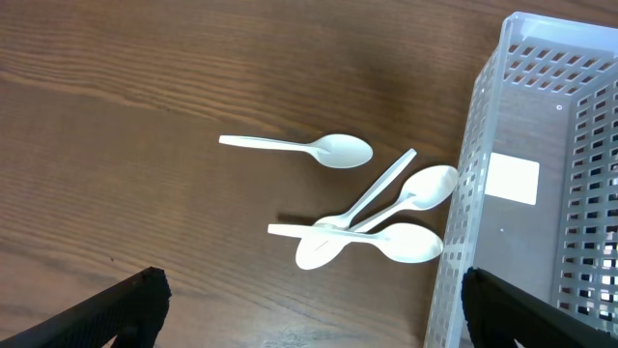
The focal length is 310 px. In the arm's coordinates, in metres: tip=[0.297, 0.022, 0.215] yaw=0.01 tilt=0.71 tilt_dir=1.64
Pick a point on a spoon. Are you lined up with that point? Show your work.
Spoon: pixel (340, 150)
Spot straight below the gripper: (321, 265)
Offset right in the image ≈ 0.020 m
Offset up in the image ≈ 0.118 m
Image right, in the arm's axes = (cos(yaw), sin(yaw)) = (cos(0.01), sin(0.01)) = (1.000, 0.010)
Image up, in the arm's axes = (-sin(yaw), cos(yaw)) = (-0.010, 1.000)
Move = offset right × image right + offset up × image up = 0.020 × (1.000, 0.010) + 0.118 × (-0.010, 1.000) = (0.019, 0.118) m
Goal = tip + move = (0.297, 0.022) + (0.019, 0.118) = (0.316, 0.140) m
Distance to move = √(0.019² + 0.118²) = 0.120 m
Lined up (within 0.02 m)? 0.120 ≥ 0.02, so no
